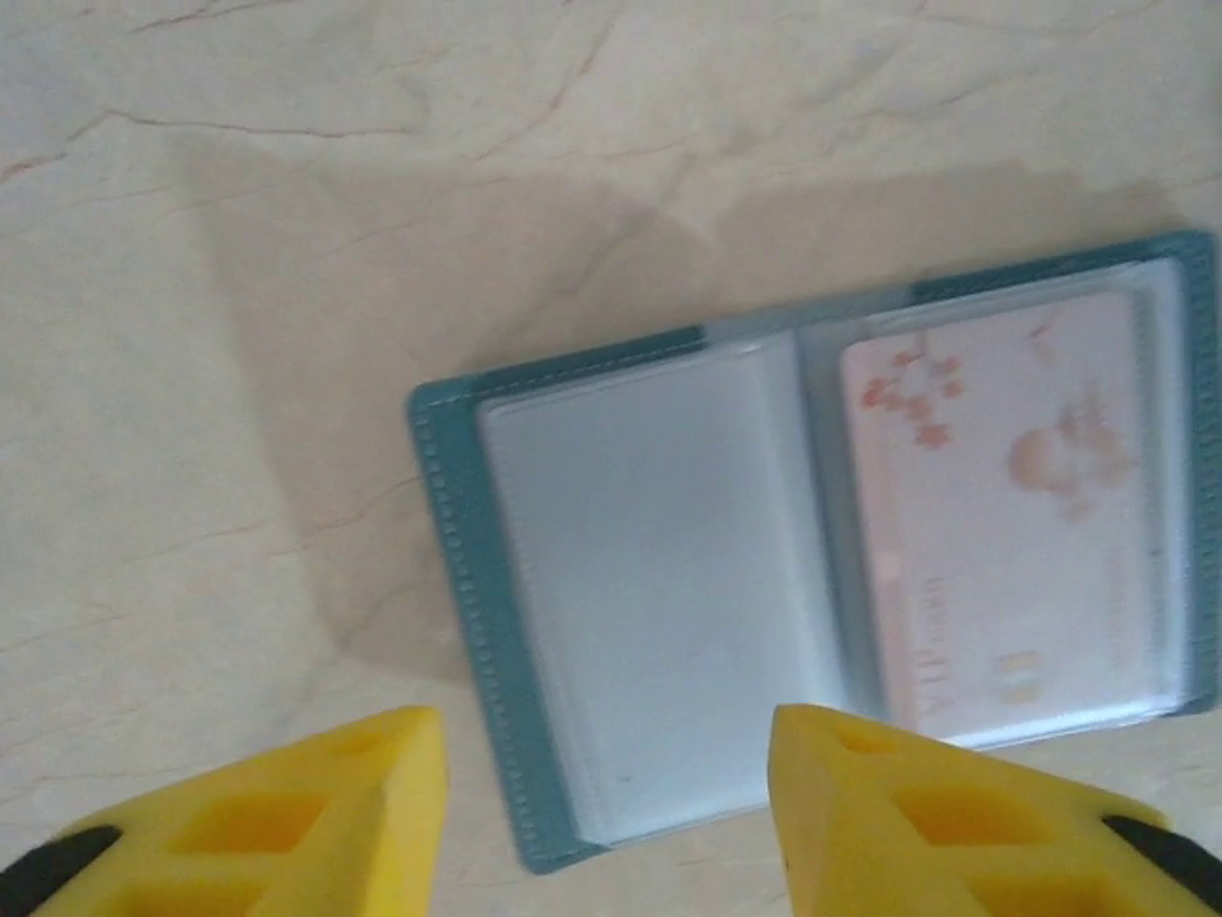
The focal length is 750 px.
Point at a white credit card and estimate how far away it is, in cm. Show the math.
Position in the image: (1003, 488)
Endpoints: (865, 541), (1148, 505)
Size in pixels = √((1148 − 865)² + (541 − 505)²) = 285 px
Actual size ≈ 5.8 cm
Distance = focal length × actual size ÷ size in pixels = 750 × 5.8 ÷ 285 = 15.3 cm
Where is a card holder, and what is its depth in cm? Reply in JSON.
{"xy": [655, 505], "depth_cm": 14.3}
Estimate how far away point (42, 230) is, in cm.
15.0
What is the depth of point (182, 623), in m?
0.17
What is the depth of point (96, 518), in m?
0.16
